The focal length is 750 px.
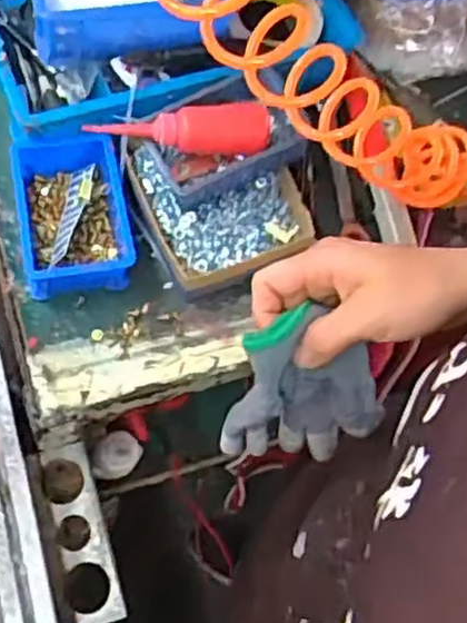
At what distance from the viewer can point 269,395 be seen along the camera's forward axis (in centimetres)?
46.2

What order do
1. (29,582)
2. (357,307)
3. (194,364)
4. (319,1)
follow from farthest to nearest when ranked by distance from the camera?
(319,1), (194,364), (29,582), (357,307)

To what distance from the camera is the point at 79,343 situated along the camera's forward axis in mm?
674

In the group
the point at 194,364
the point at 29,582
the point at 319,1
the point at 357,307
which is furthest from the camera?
the point at 319,1

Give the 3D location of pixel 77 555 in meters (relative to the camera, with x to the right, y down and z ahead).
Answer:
(-0.137, 0.209, 0.669)

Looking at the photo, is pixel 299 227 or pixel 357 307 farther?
pixel 299 227

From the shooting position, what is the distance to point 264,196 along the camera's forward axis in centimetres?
74.4

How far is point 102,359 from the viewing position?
0.67 metres

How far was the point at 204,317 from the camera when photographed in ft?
2.33

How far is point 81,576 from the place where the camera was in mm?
663

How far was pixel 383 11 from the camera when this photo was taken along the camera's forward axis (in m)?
0.81

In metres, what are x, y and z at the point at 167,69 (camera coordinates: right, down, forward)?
(-0.069, -0.253, 0.763)

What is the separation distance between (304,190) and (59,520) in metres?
0.38

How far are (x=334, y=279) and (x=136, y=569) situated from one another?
1.06 m

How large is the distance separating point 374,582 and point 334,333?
0.18 metres

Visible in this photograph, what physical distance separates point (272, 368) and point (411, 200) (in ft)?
1.13

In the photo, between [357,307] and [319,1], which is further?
[319,1]

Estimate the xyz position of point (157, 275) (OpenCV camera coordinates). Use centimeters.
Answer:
(-7.4, -3.5, 72.0)

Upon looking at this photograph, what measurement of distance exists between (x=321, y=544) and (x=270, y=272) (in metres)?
0.16

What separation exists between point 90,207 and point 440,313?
38.1 centimetres

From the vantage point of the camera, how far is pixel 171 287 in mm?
715

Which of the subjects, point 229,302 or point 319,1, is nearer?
point 229,302

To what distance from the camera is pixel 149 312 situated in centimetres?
69.7
